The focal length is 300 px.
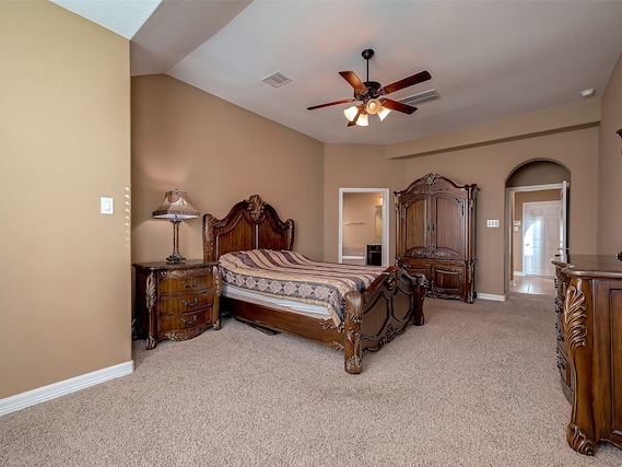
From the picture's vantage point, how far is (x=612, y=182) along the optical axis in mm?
3338

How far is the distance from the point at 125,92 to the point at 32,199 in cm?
104

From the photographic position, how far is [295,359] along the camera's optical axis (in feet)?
8.45

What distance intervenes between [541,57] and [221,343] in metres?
4.25

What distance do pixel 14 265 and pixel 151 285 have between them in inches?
39.7

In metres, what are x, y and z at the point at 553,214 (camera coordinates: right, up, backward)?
(6.02, 0.46, -7.47)

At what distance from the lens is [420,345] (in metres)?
2.91

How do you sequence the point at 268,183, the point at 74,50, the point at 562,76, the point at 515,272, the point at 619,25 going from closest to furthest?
the point at 74,50 → the point at 619,25 → the point at 562,76 → the point at 268,183 → the point at 515,272

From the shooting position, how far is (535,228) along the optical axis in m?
7.73

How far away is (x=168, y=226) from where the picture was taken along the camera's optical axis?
337 centimetres

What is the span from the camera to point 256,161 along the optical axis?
4.41m

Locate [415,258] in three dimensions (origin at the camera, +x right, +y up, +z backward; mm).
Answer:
(1843, -444, -5261)

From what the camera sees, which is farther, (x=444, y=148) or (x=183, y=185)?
(x=444, y=148)

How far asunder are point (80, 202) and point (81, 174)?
0.66ft

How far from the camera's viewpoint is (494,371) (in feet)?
7.74

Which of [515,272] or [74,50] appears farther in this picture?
[515,272]

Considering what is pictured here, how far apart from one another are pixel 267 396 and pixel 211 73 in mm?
3284

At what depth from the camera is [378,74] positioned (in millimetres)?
3310

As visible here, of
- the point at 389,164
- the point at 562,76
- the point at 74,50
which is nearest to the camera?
the point at 74,50

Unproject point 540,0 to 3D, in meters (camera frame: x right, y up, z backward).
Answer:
(1.73, 1.76, -2.26)

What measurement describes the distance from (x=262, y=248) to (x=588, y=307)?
3.54 metres

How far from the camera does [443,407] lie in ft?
6.09

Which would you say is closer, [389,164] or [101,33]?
[101,33]
